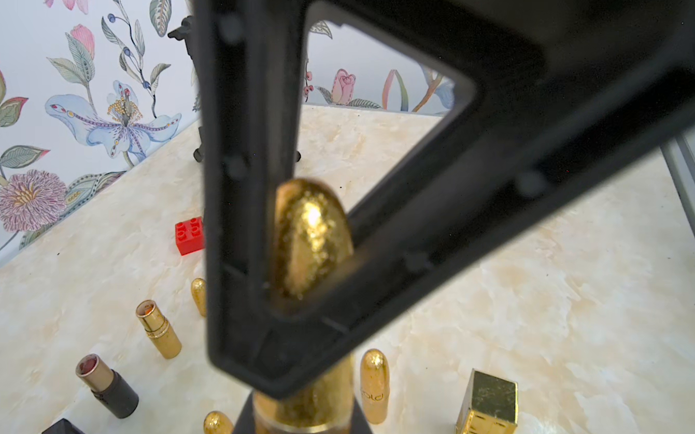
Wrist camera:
Find the distance between the point at [87, 393] and the camera.
Answer: 27.8 cm
Please compute the straight-line distance between the point at [671, 396] and the red brick at pixel [188, 235].
Answer: 43.7 cm
Guess how far the red brick at pixel [188, 235] is from the lens.
Answer: 39.1 cm
In this image, which is closer: the point at [138, 256] or the point at [171, 9]?
Answer: the point at [138, 256]
How far off is the point at [167, 274] from whoever took this picture?
Answer: 37.4 cm
How far is the point at [162, 63] from where the picture was taken?
Answer: 59.8 cm
The point at [162, 63] and the point at [171, 9]: distance?
Answer: 9.3 cm
